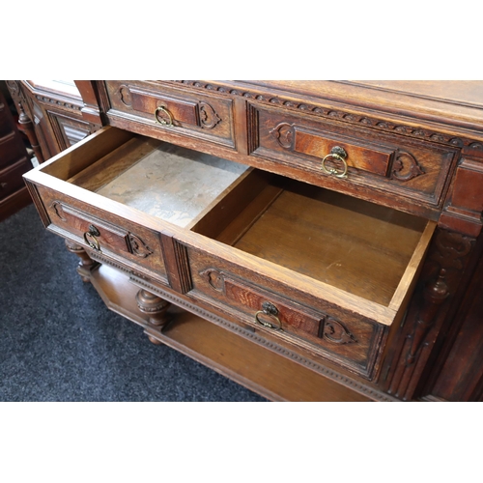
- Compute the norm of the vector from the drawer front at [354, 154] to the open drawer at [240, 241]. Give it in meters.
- approx. 0.415 meters
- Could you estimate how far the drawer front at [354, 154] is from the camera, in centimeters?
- approx. 152.4 centimeters
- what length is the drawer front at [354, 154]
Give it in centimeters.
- approx. 42.4 centimeters
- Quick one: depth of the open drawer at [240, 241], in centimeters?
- approx. 180.8 centimeters
